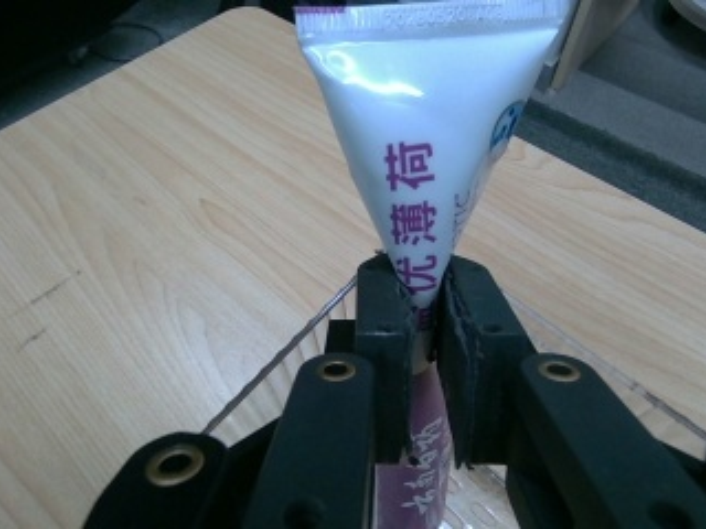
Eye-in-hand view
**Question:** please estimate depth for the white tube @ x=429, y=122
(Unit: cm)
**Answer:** About 7 cm

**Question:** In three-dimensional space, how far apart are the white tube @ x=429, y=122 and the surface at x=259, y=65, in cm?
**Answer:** About 35 cm

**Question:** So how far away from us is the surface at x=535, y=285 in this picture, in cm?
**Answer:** About 27 cm

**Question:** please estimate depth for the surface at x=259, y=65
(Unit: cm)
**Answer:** About 39 cm

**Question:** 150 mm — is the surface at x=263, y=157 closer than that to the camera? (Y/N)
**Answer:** N

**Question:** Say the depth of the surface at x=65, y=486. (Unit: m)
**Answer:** About 0.22 m

